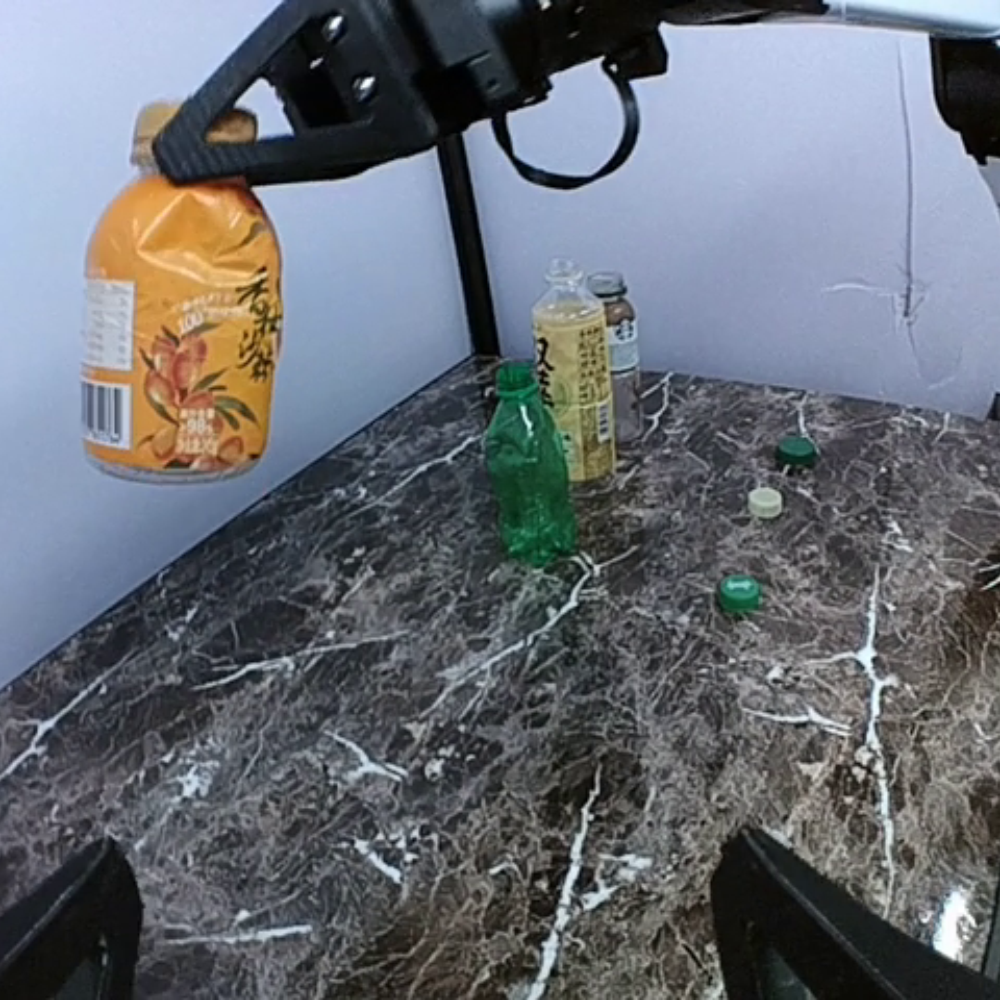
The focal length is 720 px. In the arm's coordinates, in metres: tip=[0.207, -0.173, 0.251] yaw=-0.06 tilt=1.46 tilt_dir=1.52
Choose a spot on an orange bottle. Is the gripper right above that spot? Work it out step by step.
Orange bottle: pixel (182, 259)
Spot straight below the gripper: below the picture
Error right in the picture ≈ -0.056 m
Error up in the picture ≈ 0.146 m
Picture right, in the arm's axes = (cos(yaw), sin(yaw)) = (cos(-0.06), sin(-0.06)) = (0.998, -0.060)
Picture up, in the arm's axes = (-sin(yaw), cos(yaw)) = (0.060, 0.998)
Move = error right * picture right + error up * picture up = -0.056 * (0.998, -0.060) + 0.146 * (0.060, 0.998) = (-0.047, 0.149) m
Goal = tip + move = (0.207, -0.173) + (-0.047, 0.149) = (0.160, -0.024) m
Distance to move = sqrt((-0.047)^2 + 0.149^2) = 0.156 m
Lined up (within 0.02 m)? 0.156 >= 0.02, so no
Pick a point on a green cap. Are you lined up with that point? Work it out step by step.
Green cap: pixel (742, 594)
Spot straight below the gripper: below the picture
Error right in the picture ≈ 0.190 m
Error up in the picture ≈ 0.316 m
Picture right, in the arm's axes = (cos(yaw), sin(yaw)) = (cos(-0.06), sin(-0.06)) = (0.998, -0.060)
Picture up, in the arm's axes = (-sin(yaw), cos(yaw)) = (0.060, 0.998)
Move = error right * picture right + error up * picture up = 0.190 * (0.998, -0.060) + 0.316 * (0.060, 0.998) = (0.209, 0.304) m
Goal = tip + move = (0.207, -0.173) + (0.209, 0.304) = (0.416, 0.131) m
Distance to move = sqrt(0.209^2 + 0.304^2) = 0.369 m
Lined up (within 0.02 m)? 0.369 >= 0.02, so no
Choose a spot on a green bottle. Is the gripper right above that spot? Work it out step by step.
Green bottle: pixel (523, 448)
Spot straight below the gripper: below the picture
Error right in the picture ≈ 0.054 m
Error up in the picture ≈ 0.409 m
Picture right, in the arm's axes = (cos(yaw), sin(yaw)) = (cos(-0.06), sin(-0.06)) = (0.998, -0.060)
Picture up, in the arm's axes = (-sin(yaw), cos(yaw)) = (0.060, 0.998)
Move = error right * picture right + error up * picture up = 0.054 * (0.998, -0.060) + 0.409 * (0.060, 0.998) = (0.078, 0.405) m
Goal = tip + move = (0.207, -0.173) + (0.078, 0.405) = (0.285, 0.232) m
Distance to move = sqrt(0.078^2 + 0.405^2) = 0.412 m
Lined up (within 0.02 m)? 0.412 >= 0.02, so no
